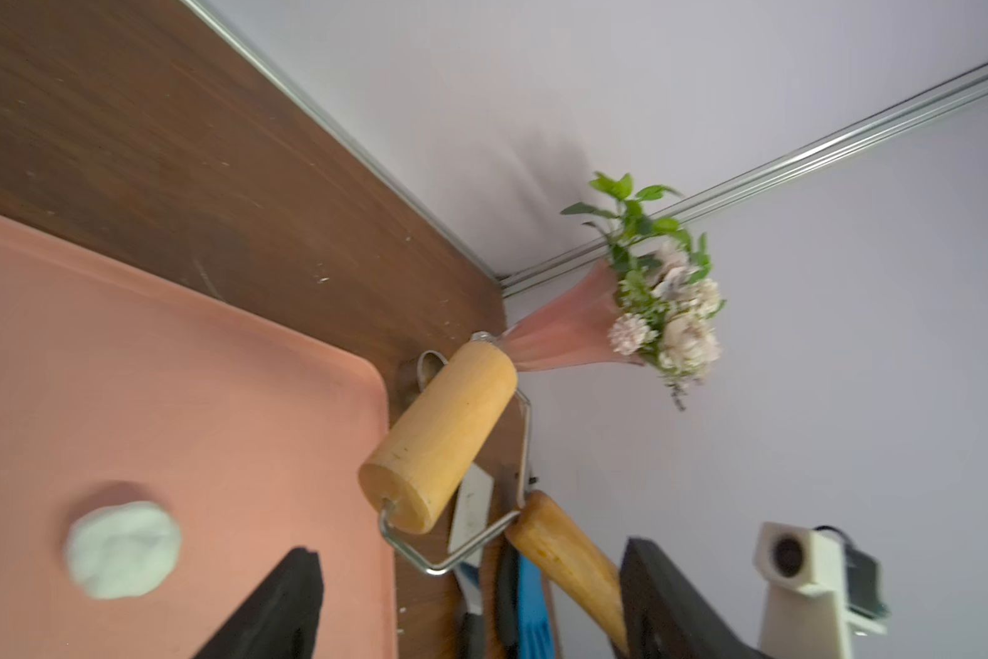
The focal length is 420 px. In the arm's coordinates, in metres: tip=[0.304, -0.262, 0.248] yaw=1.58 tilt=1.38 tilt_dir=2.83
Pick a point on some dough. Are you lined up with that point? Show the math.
Dough: pixel (122, 549)
Spot straight below the gripper: (8, 623)
Gap right in the picture ≈ 0.023 m
Gap up in the picture ≈ 0.030 m
Picture right, in the arm's axes = (cos(yaw), sin(yaw)) = (cos(1.58), sin(1.58)) = (-0.009, 1.000)
Picture up, in the arm's axes = (-sin(yaw), cos(yaw)) = (-1.000, -0.009)
Move = gap right × picture right + gap up × picture up = 0.023 × (-0.009, 1.000) + 0.030 × (-1.000, -0.009) = (-0.030, 0.023) m
Target = tip + move = (0.304, -0.262) + (-0.030, 0.023) = (0.274, -0.239) m
Length of the move = √((-0.030)² + 0.023²) = 0.038 m
Lined up (within 0.02 m)? 0.038 ≥ 0.02, so no
